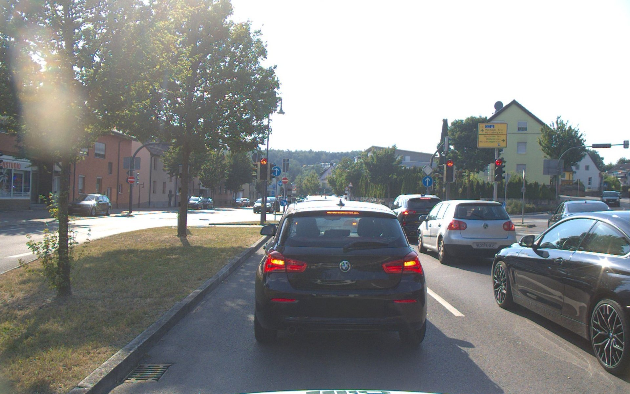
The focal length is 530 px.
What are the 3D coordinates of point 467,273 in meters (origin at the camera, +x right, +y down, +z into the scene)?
(2.99, 1.55, 10.74)

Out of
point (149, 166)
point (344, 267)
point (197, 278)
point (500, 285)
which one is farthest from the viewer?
point (149, 166)

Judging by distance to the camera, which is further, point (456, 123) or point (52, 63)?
point (456, 123)

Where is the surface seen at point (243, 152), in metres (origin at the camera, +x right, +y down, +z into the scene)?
(-2.60, -1.33, 17.95)

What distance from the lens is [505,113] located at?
6969 cm

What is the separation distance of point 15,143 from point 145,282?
31.5 m

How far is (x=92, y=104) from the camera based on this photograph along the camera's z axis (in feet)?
24.8

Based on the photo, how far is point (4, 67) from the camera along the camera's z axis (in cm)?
587

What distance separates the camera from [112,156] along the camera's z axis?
50976 mm

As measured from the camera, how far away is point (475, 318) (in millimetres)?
6730

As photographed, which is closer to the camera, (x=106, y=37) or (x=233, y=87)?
(x=106, y=37)

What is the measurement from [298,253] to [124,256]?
27.7 feet

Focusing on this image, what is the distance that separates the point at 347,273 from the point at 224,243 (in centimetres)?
1117

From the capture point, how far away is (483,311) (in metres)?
7.17

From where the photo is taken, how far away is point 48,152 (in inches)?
1215

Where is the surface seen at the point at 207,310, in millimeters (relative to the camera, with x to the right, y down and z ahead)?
(-1506, 1486, 7077)

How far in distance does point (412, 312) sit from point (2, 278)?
7100 mm

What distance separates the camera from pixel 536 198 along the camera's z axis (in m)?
55.6

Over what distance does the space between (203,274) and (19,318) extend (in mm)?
3630

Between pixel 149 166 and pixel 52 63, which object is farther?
pixel 149 166

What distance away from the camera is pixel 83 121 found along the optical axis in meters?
7.60

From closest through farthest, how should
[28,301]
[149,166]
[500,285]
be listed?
[28,301]
[500,285]
[149,166]

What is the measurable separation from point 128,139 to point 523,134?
60651mm
